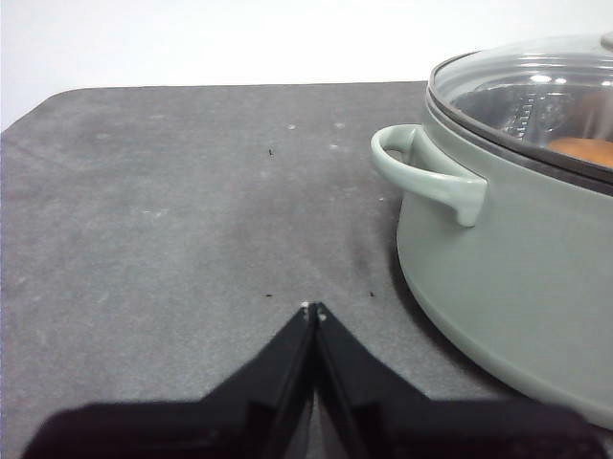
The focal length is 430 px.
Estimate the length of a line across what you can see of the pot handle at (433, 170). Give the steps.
Actual size: about 6.6 cm
Edge pixels: (375, 134), (483, 201)
Apparent size = sqrt((483 - 375)^2 + (201 - 134)^2) = 127 px
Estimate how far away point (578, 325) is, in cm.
18.3
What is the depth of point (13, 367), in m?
0.251
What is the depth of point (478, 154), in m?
0.192
